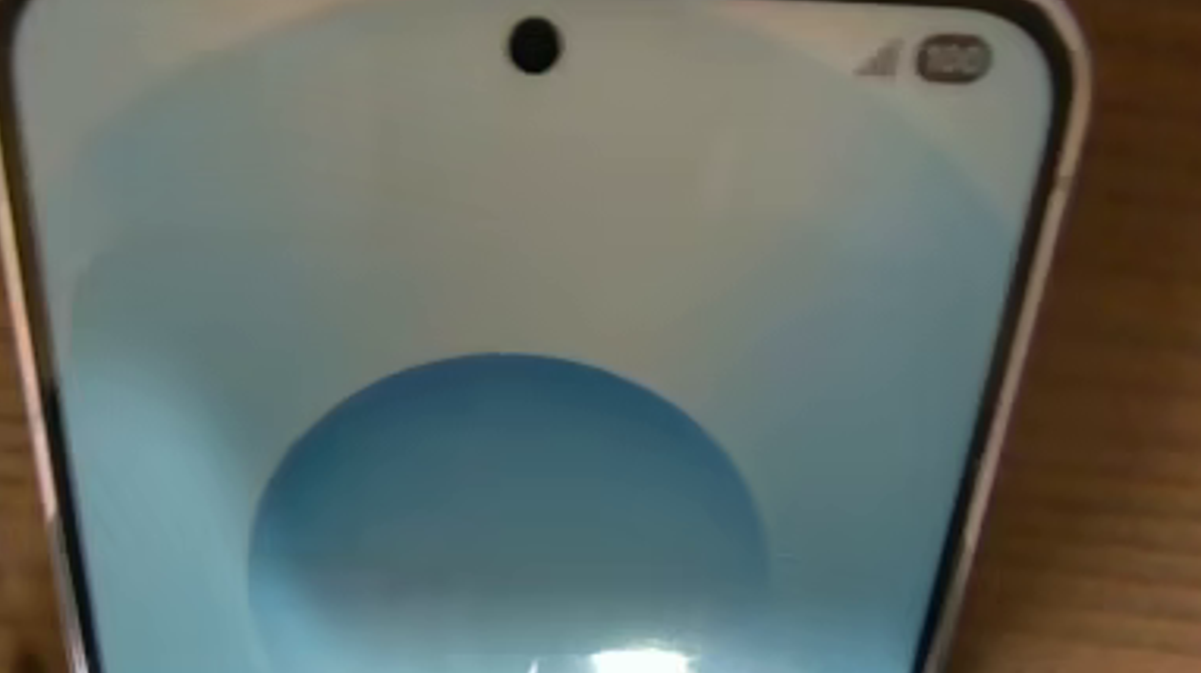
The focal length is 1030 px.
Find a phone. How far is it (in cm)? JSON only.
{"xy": [532, 237], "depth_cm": 7.1}
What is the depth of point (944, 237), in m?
0.072
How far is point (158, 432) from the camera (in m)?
0.076
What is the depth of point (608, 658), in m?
0.084
